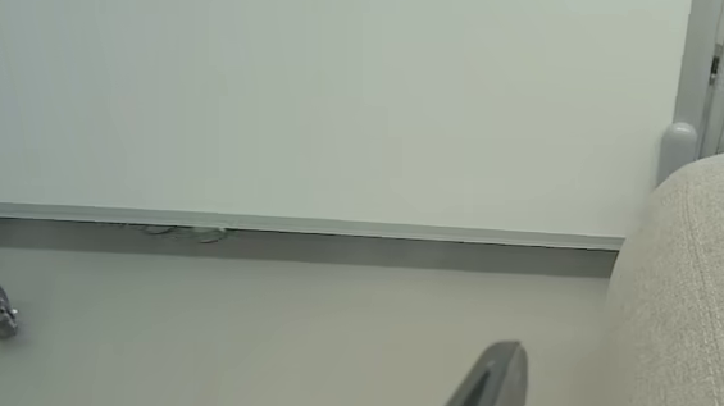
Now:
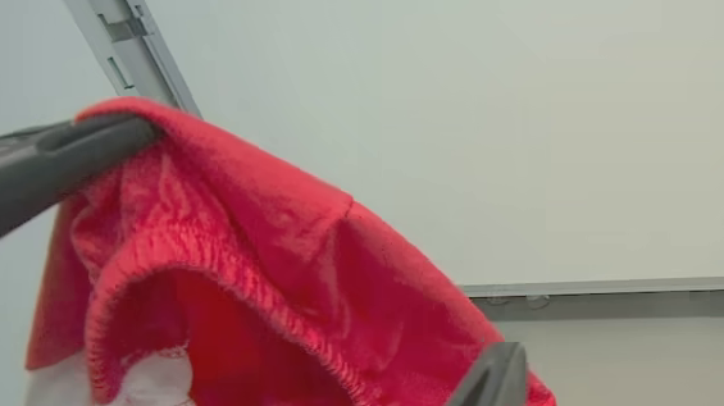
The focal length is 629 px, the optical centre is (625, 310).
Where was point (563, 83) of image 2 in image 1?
out of view
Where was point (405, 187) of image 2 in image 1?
[7, 71]
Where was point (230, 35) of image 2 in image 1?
out of view
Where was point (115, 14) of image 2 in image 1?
out of view
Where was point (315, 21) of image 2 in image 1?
out of view
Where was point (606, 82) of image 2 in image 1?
out of view
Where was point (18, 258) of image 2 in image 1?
out of view
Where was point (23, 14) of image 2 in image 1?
out of view
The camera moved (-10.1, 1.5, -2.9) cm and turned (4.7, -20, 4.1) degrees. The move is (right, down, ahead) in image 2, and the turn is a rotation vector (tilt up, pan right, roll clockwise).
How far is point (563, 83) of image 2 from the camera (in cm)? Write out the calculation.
Same point in image 1: out of view, so can't triangulate
Depth ≈ 72.4 cm
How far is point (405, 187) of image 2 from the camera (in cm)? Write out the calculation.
Same point in image 1: (7, 71)
Lens distortion: too large to triangulate
Depth ≈ 84.3 cm
